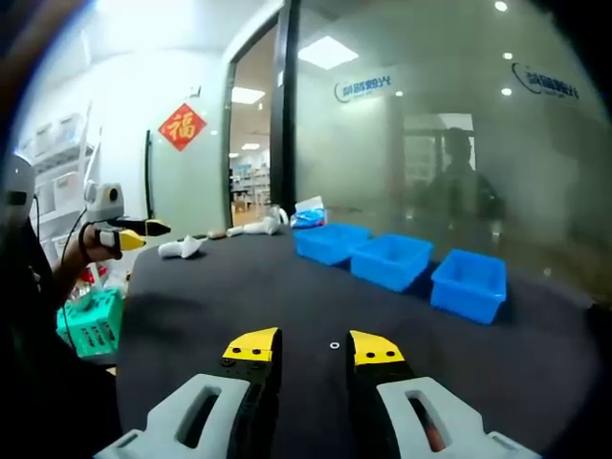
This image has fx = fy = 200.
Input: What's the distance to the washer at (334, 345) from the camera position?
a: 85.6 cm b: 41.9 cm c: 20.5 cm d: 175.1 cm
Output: c
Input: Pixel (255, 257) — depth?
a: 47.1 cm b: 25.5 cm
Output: a
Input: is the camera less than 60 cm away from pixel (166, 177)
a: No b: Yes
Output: a
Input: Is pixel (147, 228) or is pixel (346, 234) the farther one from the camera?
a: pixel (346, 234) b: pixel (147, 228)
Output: a
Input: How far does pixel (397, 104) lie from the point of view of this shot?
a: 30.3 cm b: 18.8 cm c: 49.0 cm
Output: c
